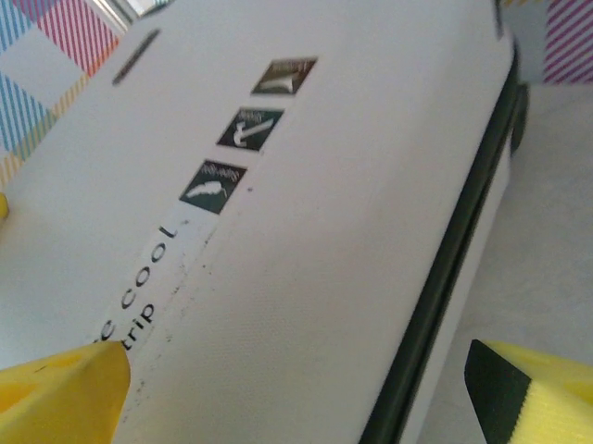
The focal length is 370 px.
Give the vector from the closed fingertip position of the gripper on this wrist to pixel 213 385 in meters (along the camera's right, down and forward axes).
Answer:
(-0.024, 0.012, 0.013)

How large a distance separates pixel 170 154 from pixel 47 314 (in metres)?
0.088

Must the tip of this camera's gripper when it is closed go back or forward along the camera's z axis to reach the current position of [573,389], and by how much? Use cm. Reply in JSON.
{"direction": "back", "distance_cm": 2.6}

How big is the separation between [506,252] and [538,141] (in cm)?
11.7

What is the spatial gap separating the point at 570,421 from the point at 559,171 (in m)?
0.311

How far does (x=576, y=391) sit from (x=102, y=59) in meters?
0.737

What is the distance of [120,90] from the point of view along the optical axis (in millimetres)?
249

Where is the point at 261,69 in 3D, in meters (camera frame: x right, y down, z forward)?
(-0.014, -0.071, 0.167)

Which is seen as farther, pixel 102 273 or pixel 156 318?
pixel 102 273

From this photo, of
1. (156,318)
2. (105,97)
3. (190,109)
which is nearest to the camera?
(156,318)

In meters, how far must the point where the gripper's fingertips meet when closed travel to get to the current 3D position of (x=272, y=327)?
0.019

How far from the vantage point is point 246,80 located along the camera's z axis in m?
0.169

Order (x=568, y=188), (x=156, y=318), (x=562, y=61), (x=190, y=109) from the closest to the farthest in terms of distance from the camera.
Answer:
(x=156, y=318) → (x=190, y=109) → (x=568, y=188) → (x=562, y=61)

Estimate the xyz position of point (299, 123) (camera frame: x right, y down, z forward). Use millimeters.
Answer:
(3, -37, 136)

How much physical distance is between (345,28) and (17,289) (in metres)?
0.201

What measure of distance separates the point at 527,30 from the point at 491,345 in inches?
14.49

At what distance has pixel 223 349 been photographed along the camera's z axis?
10.9 centimetres

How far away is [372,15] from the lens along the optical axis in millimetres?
151

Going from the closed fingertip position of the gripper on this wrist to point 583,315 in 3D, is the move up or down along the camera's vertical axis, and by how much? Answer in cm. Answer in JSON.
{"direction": "down", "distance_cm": 2.7}

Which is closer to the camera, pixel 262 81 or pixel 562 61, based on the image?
pixel 262 81

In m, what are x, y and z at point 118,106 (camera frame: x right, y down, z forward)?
(-0.113, -0.076, 0.235)

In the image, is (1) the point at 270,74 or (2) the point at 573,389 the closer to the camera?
(2) the point at 573,389

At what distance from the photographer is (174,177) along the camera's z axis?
0.517 feet

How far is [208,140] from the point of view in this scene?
15.9cm

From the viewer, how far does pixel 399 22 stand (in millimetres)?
147

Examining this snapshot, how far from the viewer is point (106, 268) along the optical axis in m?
0.151

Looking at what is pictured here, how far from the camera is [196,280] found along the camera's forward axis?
0.394 ft
